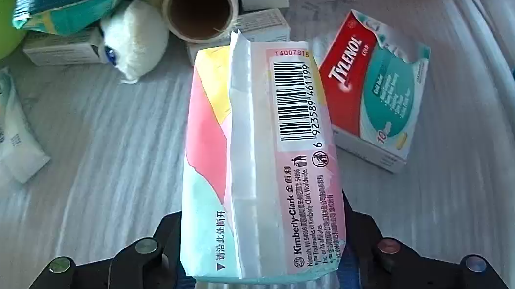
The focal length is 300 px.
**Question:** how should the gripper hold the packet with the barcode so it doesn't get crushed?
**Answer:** gently, with light pressure

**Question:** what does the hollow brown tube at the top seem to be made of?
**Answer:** brown cardboard

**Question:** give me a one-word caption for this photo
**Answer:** grasping

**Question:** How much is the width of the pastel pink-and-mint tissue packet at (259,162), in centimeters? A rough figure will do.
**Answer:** Around 4 centimetres, I'd say.

